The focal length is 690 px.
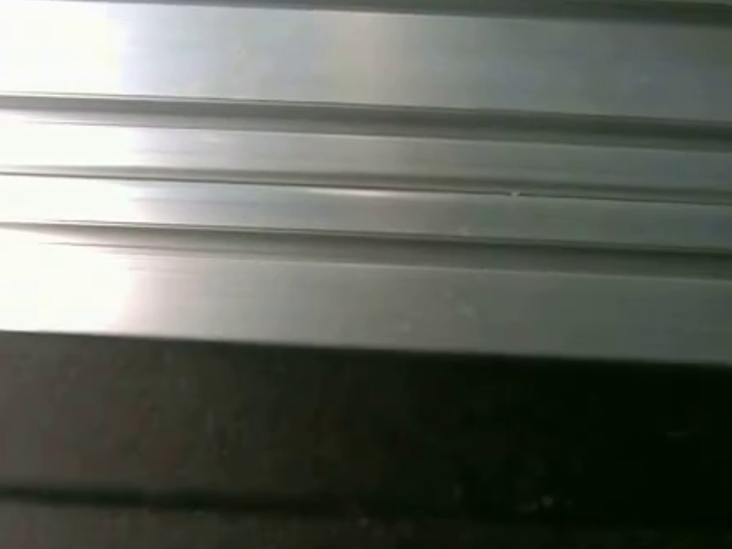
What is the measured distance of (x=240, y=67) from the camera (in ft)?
0.718

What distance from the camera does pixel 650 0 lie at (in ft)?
0.725

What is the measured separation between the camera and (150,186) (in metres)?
0.216

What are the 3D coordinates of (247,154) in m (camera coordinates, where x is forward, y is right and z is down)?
(0.217, -0.037, -0.037)

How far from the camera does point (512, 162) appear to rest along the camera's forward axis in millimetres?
216

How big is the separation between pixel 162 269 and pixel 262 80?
0.067 metres

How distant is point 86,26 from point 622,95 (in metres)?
0.170

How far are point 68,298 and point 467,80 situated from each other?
0.143 m

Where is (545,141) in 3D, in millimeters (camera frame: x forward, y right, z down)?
(217, 56, -41)

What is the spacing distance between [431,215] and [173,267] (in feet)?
0.270

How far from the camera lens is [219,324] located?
0.706ft

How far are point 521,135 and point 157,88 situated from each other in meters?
0.114

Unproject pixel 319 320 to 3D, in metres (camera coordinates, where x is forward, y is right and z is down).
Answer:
(0.215, -0.015, 0.015)

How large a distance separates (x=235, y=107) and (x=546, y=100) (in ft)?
0.319

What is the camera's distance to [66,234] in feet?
0.707

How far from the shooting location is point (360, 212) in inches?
8.47

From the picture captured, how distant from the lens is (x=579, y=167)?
216 millimetres

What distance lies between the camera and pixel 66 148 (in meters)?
0.217
